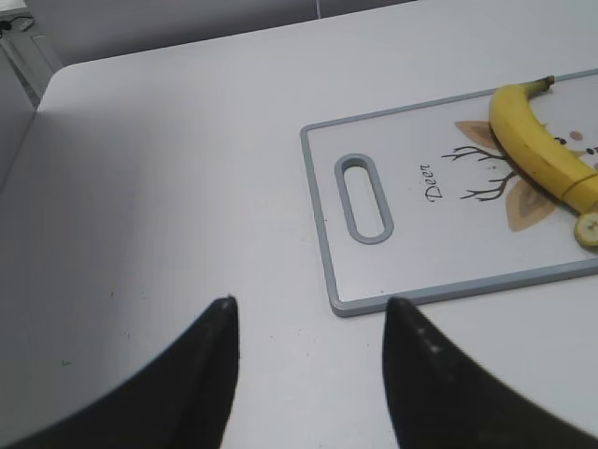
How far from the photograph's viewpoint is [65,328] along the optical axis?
0.379 m

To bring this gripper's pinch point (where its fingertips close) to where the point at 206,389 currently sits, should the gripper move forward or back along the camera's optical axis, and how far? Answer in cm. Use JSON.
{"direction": "back", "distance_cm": 2.6}

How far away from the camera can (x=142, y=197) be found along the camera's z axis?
0.459 metres

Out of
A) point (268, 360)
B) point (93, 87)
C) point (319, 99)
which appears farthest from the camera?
point (93, 87)

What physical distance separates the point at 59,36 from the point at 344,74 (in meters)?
0.393

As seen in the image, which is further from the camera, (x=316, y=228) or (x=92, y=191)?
(x=92, y=191)

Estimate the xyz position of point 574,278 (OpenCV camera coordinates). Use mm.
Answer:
(203, 51, 343)

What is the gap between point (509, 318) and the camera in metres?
0.331

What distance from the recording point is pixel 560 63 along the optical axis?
49.2cm

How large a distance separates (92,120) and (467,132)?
0.423m

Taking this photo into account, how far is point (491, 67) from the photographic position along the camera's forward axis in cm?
50.4

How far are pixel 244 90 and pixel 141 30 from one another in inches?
7.90

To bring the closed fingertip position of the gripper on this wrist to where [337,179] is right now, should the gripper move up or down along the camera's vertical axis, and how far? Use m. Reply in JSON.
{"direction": "up", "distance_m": 0.060}

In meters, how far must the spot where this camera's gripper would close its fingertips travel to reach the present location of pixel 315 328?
0.234

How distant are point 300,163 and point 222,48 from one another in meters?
0.247

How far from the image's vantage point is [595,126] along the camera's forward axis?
42.5 centimetres

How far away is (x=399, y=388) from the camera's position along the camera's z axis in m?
0.112

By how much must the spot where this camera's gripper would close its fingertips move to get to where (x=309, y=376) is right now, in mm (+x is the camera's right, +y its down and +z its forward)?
(5, 86, 205)

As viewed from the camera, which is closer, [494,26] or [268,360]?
[268,360]

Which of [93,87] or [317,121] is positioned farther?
[93,87]

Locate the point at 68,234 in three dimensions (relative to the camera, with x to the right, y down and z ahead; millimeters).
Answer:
(-221, 24, 443)

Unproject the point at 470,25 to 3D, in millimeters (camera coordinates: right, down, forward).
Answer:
(206, -220, 557)

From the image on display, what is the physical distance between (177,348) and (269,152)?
1.283ft

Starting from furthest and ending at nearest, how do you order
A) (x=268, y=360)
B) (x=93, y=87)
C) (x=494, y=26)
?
(x=93, y=87)
(x=494, y=26)
(x=268, y=360)

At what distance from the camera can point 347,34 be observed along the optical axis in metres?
0.586

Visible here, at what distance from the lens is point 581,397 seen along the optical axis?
0.293 m

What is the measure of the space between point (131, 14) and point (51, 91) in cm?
14.4
